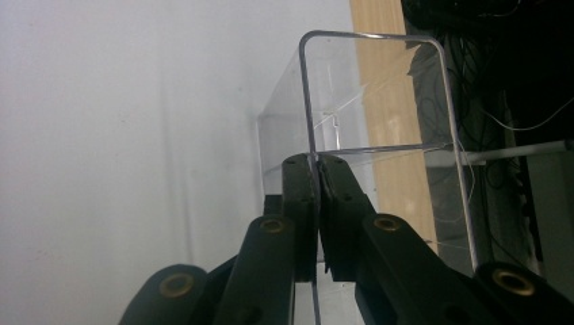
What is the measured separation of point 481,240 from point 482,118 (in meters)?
0.62

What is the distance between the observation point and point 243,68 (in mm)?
202

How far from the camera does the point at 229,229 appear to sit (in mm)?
183

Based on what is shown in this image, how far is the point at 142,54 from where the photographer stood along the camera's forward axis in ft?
0.56

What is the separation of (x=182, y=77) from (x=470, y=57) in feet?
5.85

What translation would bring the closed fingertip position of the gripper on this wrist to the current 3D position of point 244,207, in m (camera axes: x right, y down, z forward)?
(-0.036, 0.021, 0.078)

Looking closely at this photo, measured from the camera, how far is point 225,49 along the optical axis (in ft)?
0.65

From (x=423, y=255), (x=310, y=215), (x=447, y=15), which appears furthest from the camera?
(x=447, y=15)

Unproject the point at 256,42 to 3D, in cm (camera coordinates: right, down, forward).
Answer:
(-2.1, -8.6, 21.0)

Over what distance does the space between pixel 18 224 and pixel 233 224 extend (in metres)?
0.10

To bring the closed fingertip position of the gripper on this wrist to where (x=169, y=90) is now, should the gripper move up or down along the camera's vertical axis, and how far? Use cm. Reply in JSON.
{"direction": "up", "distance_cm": 5.2}

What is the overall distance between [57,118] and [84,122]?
1.2 centimetres

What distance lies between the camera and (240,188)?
19.0 cm

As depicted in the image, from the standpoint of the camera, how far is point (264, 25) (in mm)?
215

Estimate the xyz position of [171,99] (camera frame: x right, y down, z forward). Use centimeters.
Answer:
(-6.9, -3.8, 17.6)

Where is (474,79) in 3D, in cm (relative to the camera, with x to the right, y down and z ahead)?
(95.9, -42.5, 148.0)

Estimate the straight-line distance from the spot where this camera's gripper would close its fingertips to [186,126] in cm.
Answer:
10.1

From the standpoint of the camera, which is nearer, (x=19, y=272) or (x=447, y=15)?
(x=19, y=272)

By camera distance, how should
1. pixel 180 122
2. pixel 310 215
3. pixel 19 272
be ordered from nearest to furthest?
pixel 310 215 < pixel 19 272 < pixel 180 122

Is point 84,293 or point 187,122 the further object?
point 187,122

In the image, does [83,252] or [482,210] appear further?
[482,210]

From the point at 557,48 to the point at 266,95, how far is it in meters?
1.48

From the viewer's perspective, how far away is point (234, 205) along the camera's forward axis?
18.7 centimetres

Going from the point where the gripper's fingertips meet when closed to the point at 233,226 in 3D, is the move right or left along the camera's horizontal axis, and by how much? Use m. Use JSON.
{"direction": "left", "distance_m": 0.042}

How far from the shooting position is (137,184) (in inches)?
6.36

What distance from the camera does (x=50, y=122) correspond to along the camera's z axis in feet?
0.48
